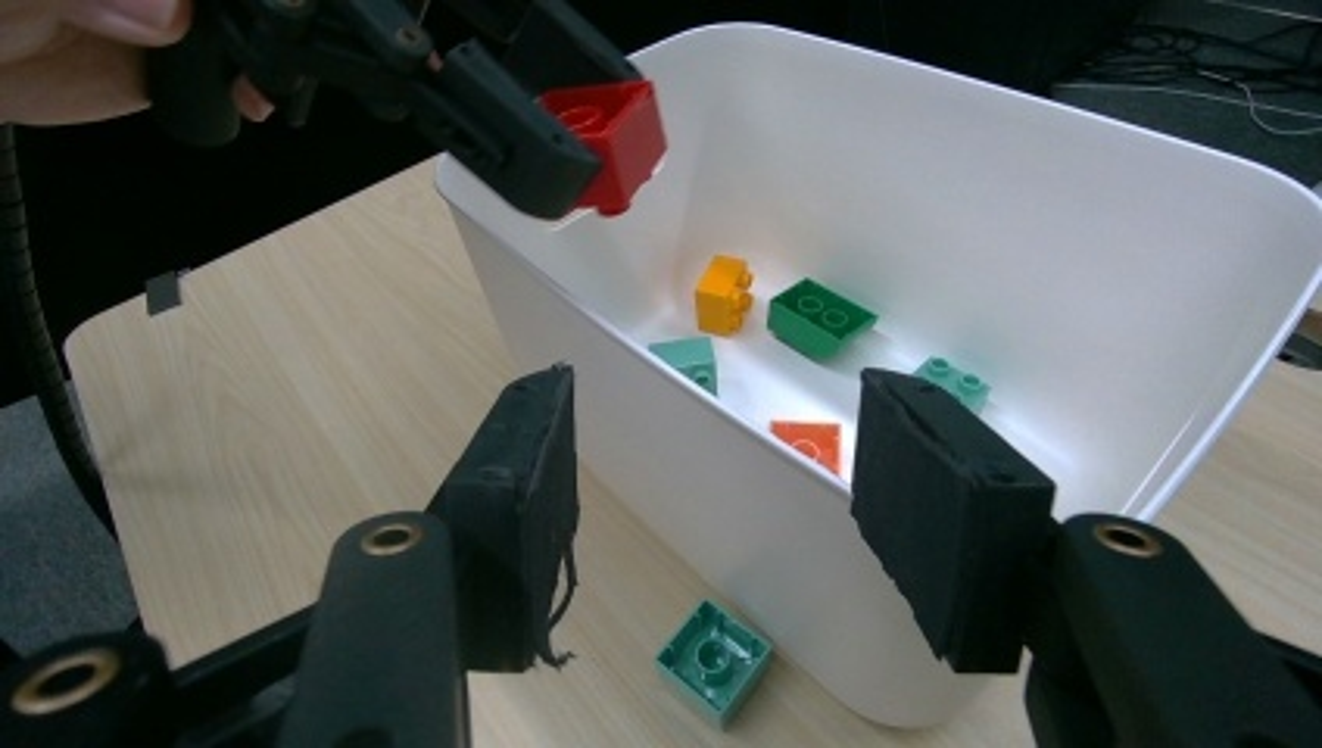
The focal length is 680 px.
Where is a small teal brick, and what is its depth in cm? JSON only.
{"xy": [712, 659], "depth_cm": 25.9}
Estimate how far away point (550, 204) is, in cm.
15.7
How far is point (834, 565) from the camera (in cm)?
17.2
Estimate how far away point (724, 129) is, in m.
0.354
